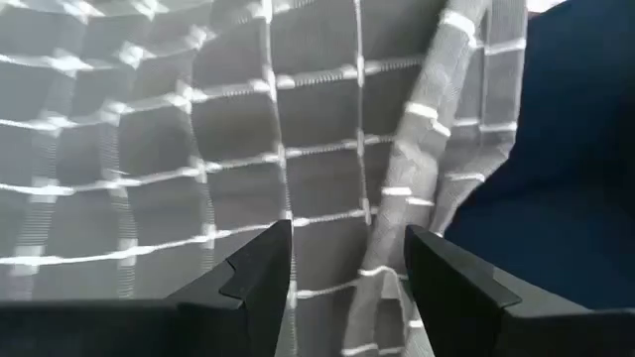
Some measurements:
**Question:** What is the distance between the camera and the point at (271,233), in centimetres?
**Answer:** The camera is 9.3 cm from the point at (271,233).

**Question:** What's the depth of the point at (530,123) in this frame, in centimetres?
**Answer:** Around 39.5 cm.

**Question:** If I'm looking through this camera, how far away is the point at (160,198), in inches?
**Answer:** Around 6.1 in.

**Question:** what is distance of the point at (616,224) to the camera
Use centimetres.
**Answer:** Depth: 39.0 cm.

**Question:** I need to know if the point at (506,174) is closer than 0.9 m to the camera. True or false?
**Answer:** True

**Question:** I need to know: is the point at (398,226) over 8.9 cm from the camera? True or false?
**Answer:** True

